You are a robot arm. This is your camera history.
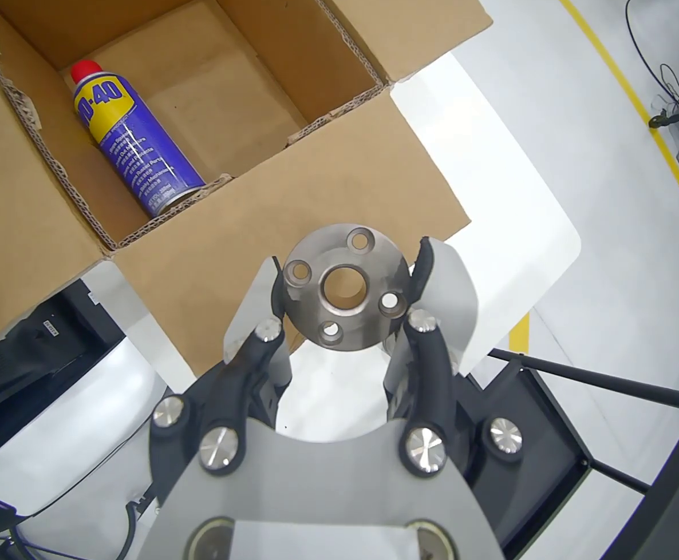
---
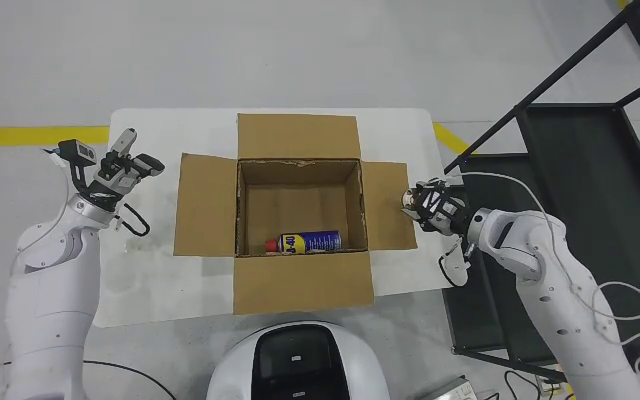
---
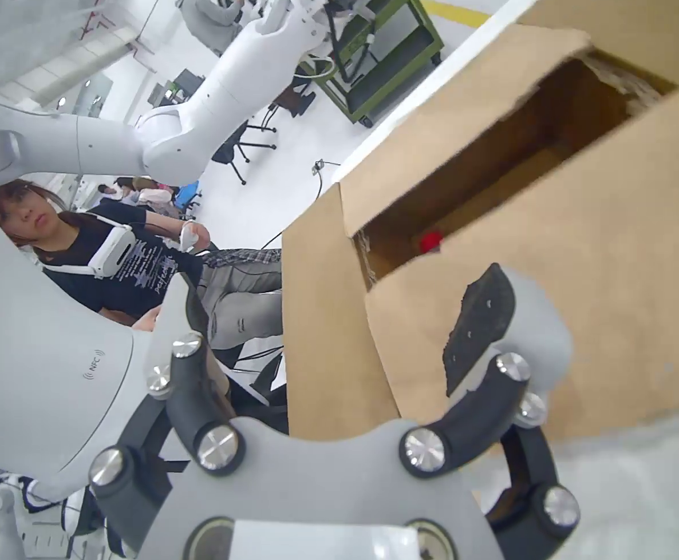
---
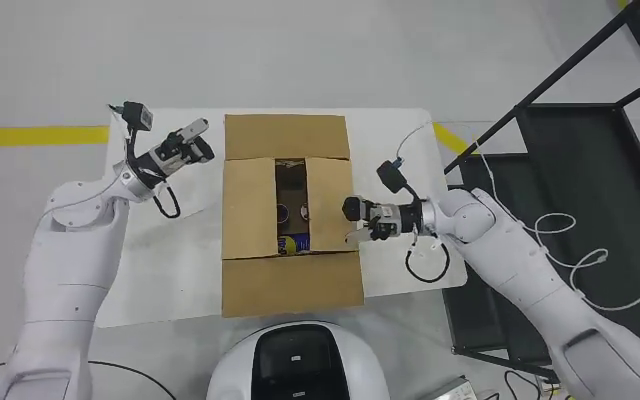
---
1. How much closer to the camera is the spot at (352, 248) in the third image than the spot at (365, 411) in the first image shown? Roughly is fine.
9 centimeters.
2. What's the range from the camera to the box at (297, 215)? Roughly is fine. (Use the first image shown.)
Around 19 centimeters.
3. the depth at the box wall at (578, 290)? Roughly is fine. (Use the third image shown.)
Around 13 centimeters.
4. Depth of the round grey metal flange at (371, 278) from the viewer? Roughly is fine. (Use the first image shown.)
Around 12 centimeters.
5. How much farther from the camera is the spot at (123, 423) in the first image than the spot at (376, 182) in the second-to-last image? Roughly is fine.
25 centimeters.
